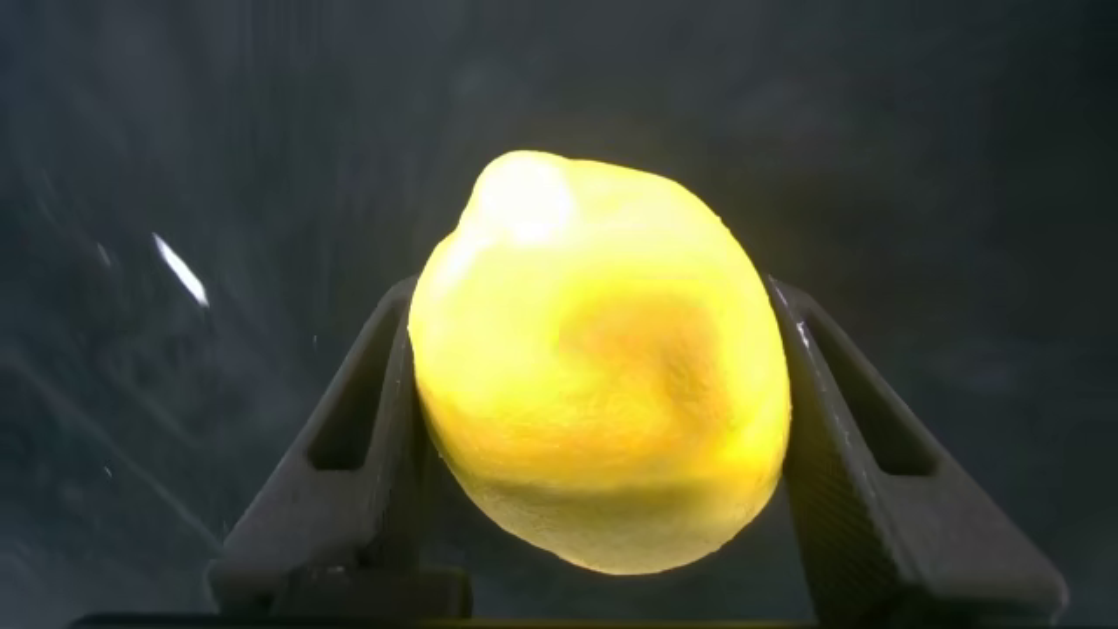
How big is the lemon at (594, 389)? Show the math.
Real size ~ 7.0 cm
Opposite edges: (557, 555), (644, 173)
Apparent size = sqrt((644 - 557)**2 + (555 - 173)**2) = 392 px
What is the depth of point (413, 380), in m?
0.102
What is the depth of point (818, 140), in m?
0.150
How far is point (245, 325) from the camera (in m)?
0.178
